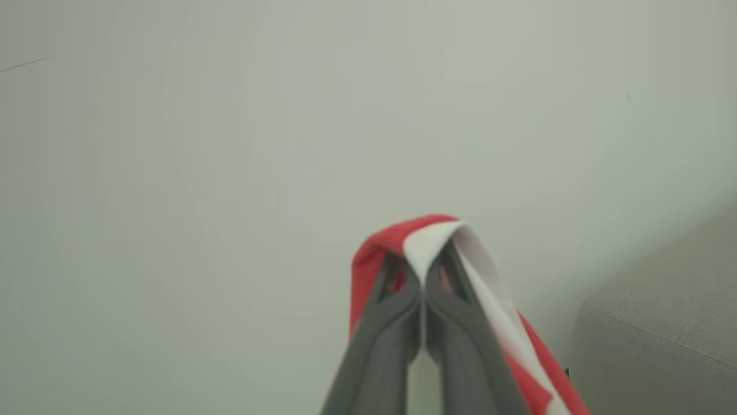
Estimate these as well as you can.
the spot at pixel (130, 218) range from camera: 62.6 centimetres.
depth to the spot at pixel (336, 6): 64.9 centimetres.
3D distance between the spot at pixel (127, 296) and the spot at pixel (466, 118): 60.8 centimetres.
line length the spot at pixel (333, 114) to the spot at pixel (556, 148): 45.2 centimetres.
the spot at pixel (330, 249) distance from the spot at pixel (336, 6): 38.8 centimetres.
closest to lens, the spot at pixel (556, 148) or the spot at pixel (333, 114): The spot at pixel (333, 114).
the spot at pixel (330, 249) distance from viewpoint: 70.3 centimetres.
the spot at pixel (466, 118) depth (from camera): 73.1 centimetres.
